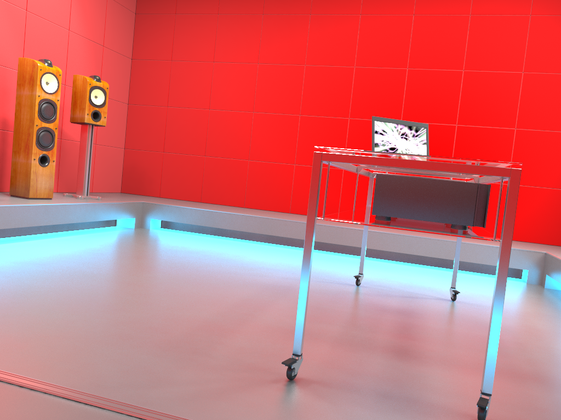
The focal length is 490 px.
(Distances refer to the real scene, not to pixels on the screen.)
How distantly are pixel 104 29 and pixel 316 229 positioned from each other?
3019 millimetres

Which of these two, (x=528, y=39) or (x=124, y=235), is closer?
(x=124, y=235)

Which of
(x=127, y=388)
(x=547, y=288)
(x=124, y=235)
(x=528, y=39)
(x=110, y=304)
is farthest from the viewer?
(x=528, y=39)

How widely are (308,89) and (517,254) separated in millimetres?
2476

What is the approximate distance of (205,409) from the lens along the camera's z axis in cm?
120

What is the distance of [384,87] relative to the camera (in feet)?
15.3

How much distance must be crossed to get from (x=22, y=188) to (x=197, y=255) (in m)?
1.45

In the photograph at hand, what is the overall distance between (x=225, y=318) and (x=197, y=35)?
4.01m

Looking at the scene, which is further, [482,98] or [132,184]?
[132,184]

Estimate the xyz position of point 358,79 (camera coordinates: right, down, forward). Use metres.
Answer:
(0.75, -1.27, 4.72)

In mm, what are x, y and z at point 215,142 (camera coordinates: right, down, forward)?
(-690, -720, 5167)

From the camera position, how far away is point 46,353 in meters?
1.45

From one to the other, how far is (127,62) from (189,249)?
110 inches

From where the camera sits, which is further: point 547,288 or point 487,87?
point 487,87

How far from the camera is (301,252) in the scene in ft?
13.2

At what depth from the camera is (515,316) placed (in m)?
2.52

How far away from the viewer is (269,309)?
2184 mm

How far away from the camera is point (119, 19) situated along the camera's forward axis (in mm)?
5140

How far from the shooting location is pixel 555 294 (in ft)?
10.8

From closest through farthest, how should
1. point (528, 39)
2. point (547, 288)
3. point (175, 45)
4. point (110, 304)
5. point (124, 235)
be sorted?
point (110, 304) < point (547, 288) < point (124, 235) < point (528, 39) < point (175, 45)

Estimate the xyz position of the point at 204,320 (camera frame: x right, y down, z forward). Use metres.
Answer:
(-0.30, 0.44, 1.92)

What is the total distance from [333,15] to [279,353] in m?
3.98

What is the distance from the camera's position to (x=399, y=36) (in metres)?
4.60
